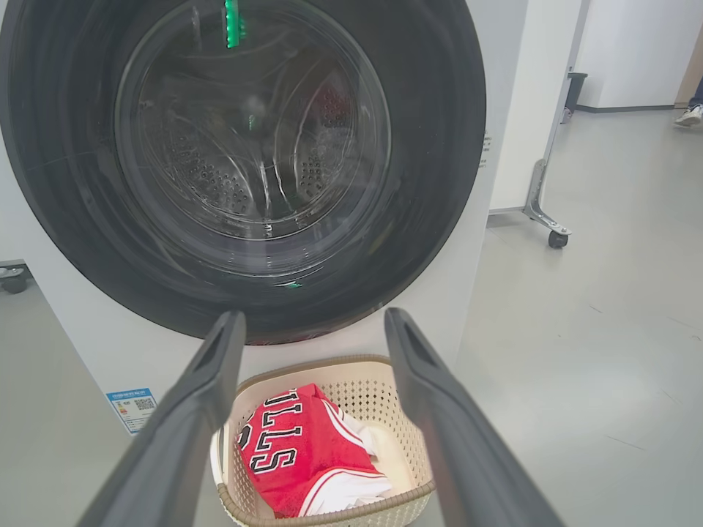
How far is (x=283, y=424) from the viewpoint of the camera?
464mm

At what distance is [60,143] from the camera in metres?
0.30

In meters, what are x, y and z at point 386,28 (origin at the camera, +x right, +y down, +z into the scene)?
(0.034, -0.225, 0.340)

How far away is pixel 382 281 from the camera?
459 mm

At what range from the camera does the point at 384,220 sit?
44.2 cm

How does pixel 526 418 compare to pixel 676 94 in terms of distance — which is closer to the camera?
pixel 526 418

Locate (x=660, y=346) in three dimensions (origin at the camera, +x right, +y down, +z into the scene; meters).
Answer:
(0.644, 0.174, 0.805)

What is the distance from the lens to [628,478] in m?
0.56

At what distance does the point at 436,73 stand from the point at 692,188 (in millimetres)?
1839

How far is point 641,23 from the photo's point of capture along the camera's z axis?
264.7cm

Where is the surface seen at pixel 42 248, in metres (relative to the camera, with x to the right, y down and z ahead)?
(-0.360, -0.017, 0.373)

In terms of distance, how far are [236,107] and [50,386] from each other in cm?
69.8

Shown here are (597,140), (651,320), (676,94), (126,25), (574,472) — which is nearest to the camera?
(126,25)

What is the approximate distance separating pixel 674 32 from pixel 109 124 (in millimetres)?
3859

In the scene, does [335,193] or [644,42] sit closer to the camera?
[335,193]

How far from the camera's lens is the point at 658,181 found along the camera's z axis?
1.67 m

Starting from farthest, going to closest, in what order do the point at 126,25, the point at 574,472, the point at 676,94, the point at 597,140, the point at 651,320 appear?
1. the point at 676,94
2. the point at 597,140
3. the point at 651,320
4. the point at 574,472
5. the point at 126,25

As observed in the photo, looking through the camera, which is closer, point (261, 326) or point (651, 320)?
point (261, 326)

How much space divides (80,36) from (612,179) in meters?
1.98

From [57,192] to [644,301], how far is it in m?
1.19

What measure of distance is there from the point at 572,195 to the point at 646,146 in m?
1.12

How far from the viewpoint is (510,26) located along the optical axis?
376 millimetres

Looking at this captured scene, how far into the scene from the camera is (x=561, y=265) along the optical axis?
107.7cm
